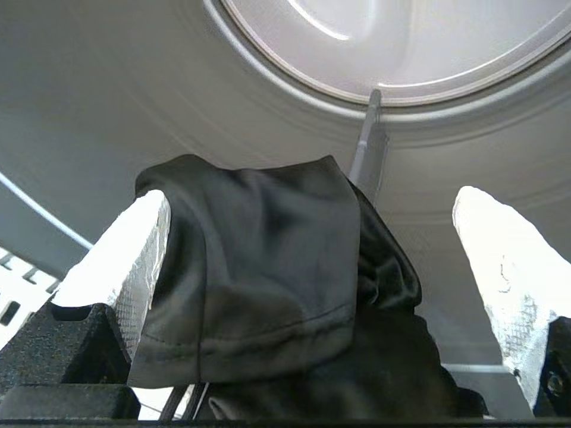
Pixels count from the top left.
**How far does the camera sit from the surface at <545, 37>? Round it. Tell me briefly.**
About 53 cm from the camera.

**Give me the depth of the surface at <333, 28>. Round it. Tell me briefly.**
Approximately 62 cm.

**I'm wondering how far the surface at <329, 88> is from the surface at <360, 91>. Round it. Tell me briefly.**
My estimate is 5 cm.

